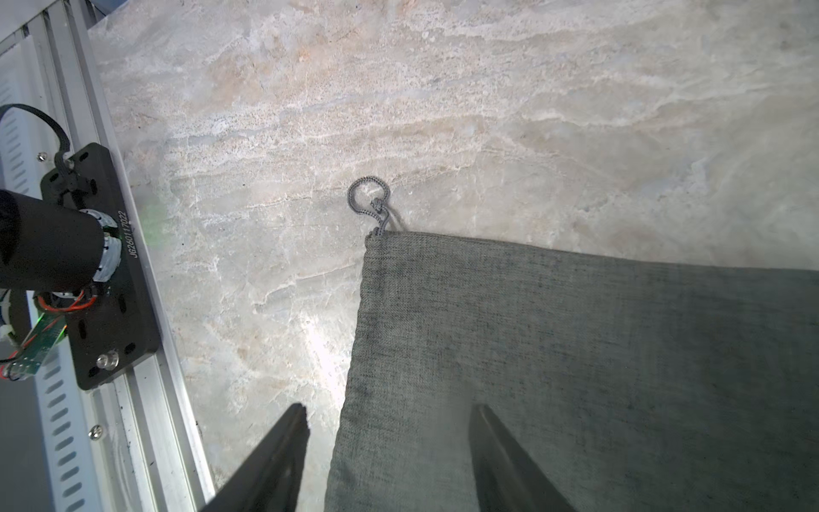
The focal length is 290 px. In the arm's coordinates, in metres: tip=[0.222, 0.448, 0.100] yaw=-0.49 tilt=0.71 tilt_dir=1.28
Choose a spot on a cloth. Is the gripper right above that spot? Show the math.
Cloth: at (644, 372)
Going straight down, the gripper lands at: (416, 377)
Offset right in the image ~ 0.126 m
Offset up in the image ~ 0.007 m
Image right, in the arm's axes = (cos(yaw), sin(yaw)) = (cos(-0.49), sin(-0.49)) = (0.882, -0.471)
Image up, in the arm's axes = (-sin(yaw), cos(yaw)) = (0.471, 0.882)
Move = offset right * image right + offset up * image up = 0.126 * (0.882, -0.471) + 0.007 * (0.471, 0.882) = (0.114, -0.053) m
Target = tip + move = (0.222, 0.448) + (0.114, -0.053) = (0.336, 0.395) m
Distance to move = sqrt(0.114**2 + (-0.053)**2) = 0.126 m
Lined up (within 0.02 m)? 0.126 >= 0.02, so no
